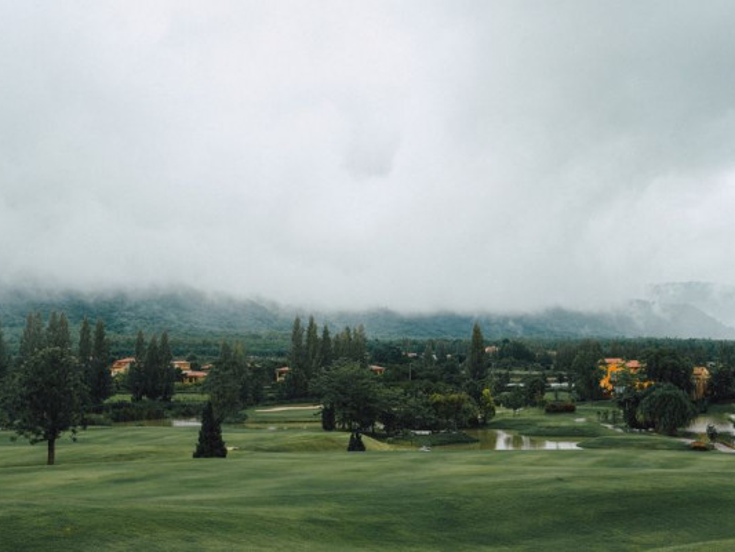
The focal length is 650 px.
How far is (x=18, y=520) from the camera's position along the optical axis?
2095 centimetres

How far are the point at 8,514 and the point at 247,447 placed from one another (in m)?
44.9

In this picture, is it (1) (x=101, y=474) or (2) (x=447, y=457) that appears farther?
(2) (x=447, y=457)

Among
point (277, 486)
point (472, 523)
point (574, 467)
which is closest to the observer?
point (472, 523)

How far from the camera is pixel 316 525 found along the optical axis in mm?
24742

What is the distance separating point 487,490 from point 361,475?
9.58 m

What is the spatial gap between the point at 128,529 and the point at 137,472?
747 inches

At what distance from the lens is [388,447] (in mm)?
78333

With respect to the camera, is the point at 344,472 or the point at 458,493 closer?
the point at 458,493

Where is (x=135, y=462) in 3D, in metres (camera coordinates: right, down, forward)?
(-15.89, 12.83, 44.87)

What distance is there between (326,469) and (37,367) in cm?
2579

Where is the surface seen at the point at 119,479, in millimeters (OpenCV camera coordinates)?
(-13911, 11417, 36698)

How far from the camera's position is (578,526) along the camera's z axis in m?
26.3

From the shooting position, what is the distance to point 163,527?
21673mm

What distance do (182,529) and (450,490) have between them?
45.2ft

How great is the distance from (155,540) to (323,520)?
7.13 metres

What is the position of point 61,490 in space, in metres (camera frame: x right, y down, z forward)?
(-15.37, 10.78, 32.95)

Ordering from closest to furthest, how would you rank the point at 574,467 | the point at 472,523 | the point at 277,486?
1. the point at 472,523
2. the point at 277,486
3. the point at 574,467

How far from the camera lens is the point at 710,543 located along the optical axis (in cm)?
2084

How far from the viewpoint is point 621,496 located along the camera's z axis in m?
29.4

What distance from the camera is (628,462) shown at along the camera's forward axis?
4589 cm

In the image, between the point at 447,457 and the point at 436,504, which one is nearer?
the point at 436,504

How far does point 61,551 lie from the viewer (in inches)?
745
